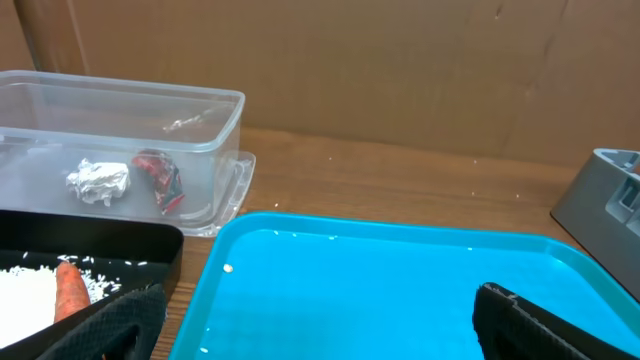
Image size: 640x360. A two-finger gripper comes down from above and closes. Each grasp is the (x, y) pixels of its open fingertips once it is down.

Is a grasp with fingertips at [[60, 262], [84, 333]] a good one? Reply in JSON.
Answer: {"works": true}

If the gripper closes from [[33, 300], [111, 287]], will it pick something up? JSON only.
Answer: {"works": true}

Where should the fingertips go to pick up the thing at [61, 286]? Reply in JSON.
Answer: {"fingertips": [[41, 305], [102, 282]]}

